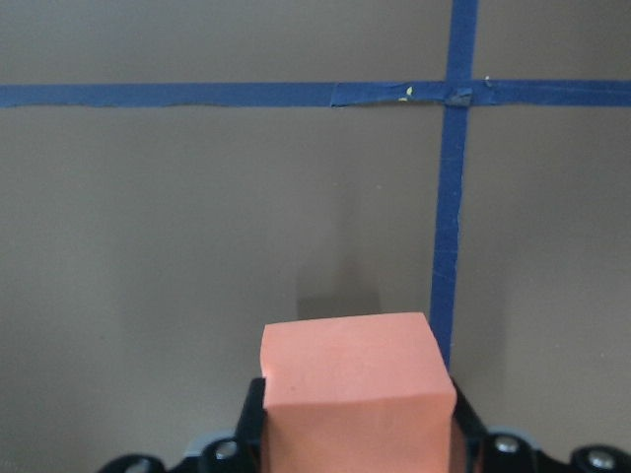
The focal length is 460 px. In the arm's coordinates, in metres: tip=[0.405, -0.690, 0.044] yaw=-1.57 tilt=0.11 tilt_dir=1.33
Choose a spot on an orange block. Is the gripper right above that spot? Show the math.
Orange block: pixel (360, 393)
Where the gripper would land: (351, 402)
Offset right in the image ≈ 0.004 m
Offset up in the image ≈ 0.014 m
Image right, in the arm's axes = (cos(yaw), sin(yaw)) = (cos(-1.57), sin(-1.57)) = (0.001, -1.000)
Image up, in the arm's axes = (-sin(yaw), cos(yaw)) = (1.000, 0.001)
Move = offset right * image right + offset up * image up = 0.004 * (0.001, -1.000) + 0.014 * (1.000, 0.001) = (0.014, -0.004) m
New position = tip + move = (0.405, -0.690) + (0.014, -0.004) = (0.419, -0.694) m
Distance to move = sqrt(0.014^2 + (-0.004)^2) = 0.015 m
Lined up (within 0.02 m)? 0.015 < 0.02, so yes
